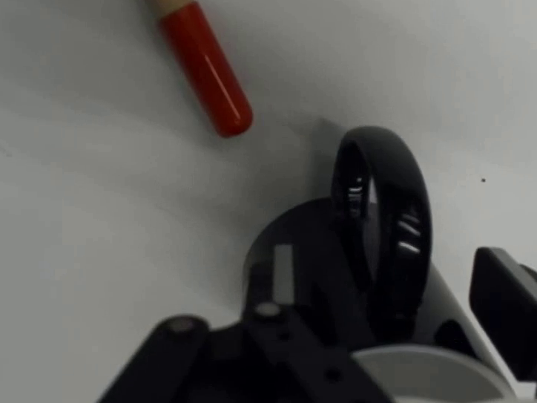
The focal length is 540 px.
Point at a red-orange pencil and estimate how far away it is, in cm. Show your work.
Location: (184, 23)
Edges: (170, 46), (209, 26)
Apparent size = sqrt((209 - 170)^2 + (46 - 26)^2) = 44 px
Actual size: about 1.6 cm
Depth = focal length * actual size / apparent size = 540 * 1.6 / 44 = 19.6 cm
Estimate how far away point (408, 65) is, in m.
0.229
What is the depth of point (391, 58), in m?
0.228
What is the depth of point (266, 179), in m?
0.248
